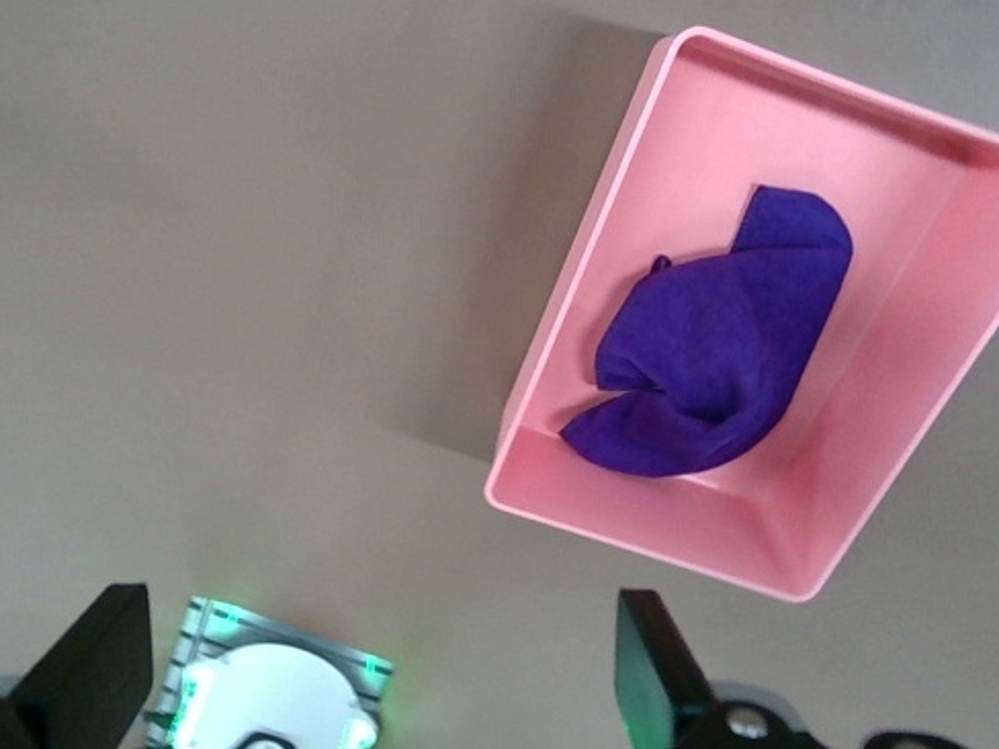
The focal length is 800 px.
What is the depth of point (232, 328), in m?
0.611
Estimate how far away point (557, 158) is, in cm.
53.8
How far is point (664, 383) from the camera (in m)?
0.560
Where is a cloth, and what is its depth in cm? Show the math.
Position in the image: (711, 340)
Endpoints: (648, 475), (778, 188)
Size in pixels = sqrt((778 - 648)^2 + (475 - 188)^2) = 315 px
Actual size ≈ 22.8 cm
Distance from the camera = focal length * actual size / size in pixels = 800 * 22.8 / 315 = 57.9 cm
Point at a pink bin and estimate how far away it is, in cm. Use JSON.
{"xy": [957, 211], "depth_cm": 51.1}
